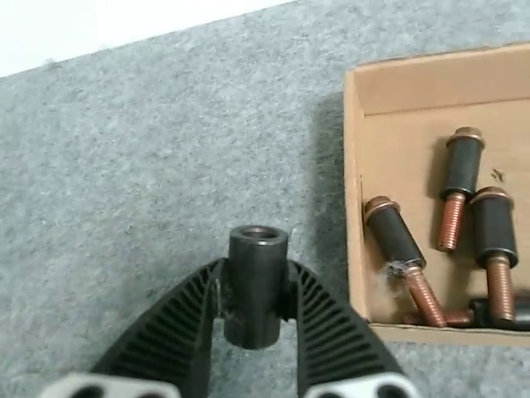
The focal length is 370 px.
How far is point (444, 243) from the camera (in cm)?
19.2
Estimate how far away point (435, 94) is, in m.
0.235
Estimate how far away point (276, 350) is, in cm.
19.1
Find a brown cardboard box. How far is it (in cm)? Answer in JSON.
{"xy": [403, 104], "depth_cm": 24.3}
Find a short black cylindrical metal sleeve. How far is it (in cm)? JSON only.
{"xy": [254, 271], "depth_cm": 11.9}
